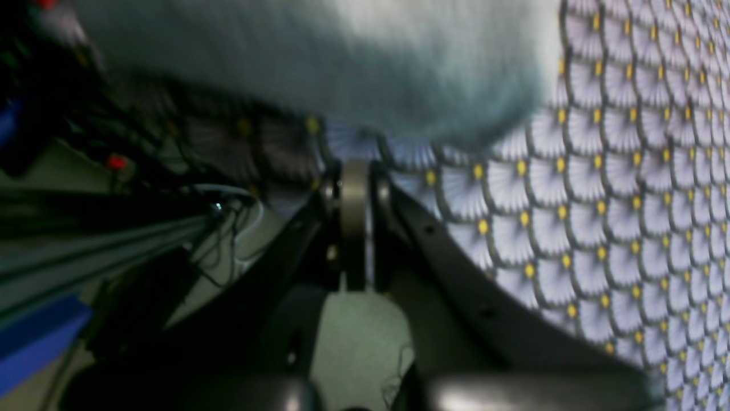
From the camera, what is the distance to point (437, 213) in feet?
0.492

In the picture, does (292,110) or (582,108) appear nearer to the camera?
(292,110)

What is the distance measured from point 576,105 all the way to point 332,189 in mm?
158

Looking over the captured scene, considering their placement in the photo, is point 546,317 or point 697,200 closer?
point 546,317

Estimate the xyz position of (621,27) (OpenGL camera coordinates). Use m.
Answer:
(0.153, 0.106, -0.184)

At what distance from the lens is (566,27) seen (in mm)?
172

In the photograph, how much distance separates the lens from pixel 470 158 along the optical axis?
155 mm

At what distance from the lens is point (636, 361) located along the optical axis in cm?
18.9

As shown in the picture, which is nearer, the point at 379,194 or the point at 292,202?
the point at 379,194

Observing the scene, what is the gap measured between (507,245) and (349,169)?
105 mm

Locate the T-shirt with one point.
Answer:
[312,56]

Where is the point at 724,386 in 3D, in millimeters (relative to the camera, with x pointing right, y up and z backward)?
(254, -128, -214)

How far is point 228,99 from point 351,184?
0.222 ft

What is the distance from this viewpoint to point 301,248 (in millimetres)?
77

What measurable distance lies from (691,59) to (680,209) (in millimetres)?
100

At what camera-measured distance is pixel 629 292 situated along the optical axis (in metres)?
0.188

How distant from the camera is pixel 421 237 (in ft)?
0.260

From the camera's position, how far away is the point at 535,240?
0.548 feet
